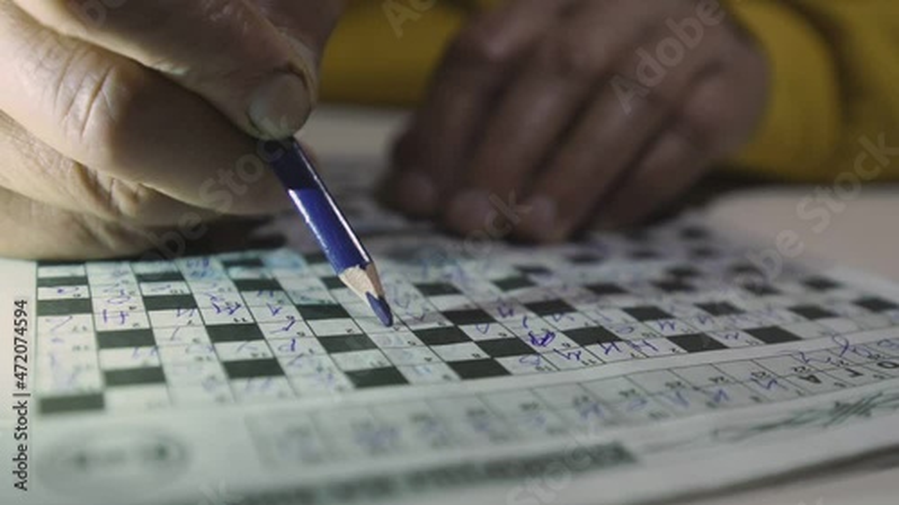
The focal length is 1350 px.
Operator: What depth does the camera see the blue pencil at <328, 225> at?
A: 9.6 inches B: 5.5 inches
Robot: A
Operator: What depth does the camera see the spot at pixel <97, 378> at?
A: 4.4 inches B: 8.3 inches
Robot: B
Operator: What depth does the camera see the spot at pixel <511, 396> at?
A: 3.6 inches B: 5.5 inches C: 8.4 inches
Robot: C
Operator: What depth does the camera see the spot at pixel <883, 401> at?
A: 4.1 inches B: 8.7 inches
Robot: B
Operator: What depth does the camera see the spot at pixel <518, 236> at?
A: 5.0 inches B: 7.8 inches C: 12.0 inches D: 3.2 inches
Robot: C
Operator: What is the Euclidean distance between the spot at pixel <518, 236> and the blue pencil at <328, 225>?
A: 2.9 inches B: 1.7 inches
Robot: A
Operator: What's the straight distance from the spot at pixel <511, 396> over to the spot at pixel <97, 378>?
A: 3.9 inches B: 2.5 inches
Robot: B
